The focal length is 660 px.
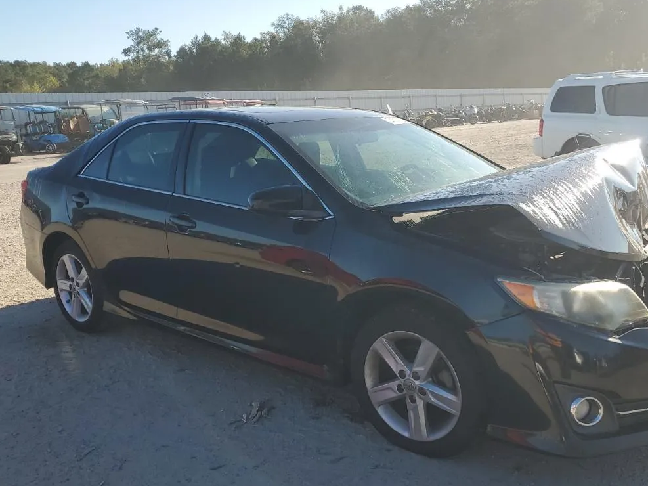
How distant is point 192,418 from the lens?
3644 millimetres

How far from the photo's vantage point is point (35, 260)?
5.36 meters

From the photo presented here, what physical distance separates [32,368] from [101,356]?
430 mm

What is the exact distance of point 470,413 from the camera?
2.83 meters

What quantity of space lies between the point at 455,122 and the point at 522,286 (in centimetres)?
4117

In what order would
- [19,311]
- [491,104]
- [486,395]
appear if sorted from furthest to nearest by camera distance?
[491,104] > [19,311] > [486,395]

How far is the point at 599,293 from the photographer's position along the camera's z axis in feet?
8.99

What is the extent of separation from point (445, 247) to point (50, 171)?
3.59 meters

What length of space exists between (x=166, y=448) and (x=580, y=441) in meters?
1.99

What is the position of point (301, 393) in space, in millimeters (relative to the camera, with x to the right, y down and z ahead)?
(-132, 893, 3898)

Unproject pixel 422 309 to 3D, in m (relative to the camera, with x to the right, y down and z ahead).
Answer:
(0.45, 0.30, 2.98)

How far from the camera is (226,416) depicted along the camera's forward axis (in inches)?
143

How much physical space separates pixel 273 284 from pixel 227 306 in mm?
425

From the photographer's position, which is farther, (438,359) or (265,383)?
(265,383)

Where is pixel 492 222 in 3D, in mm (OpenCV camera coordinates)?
(792, -97, 3066)

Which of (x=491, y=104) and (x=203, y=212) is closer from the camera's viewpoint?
(x=203, y=212)

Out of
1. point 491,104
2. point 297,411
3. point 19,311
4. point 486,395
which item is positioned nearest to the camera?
point 486,395

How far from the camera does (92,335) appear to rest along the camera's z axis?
505 centimetres

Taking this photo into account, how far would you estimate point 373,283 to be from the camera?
3084 millimetres

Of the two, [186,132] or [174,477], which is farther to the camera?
[186,132]

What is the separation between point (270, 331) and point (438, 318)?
1.06m

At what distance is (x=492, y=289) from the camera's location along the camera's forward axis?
2.75m

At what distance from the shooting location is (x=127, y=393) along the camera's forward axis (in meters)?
4.01
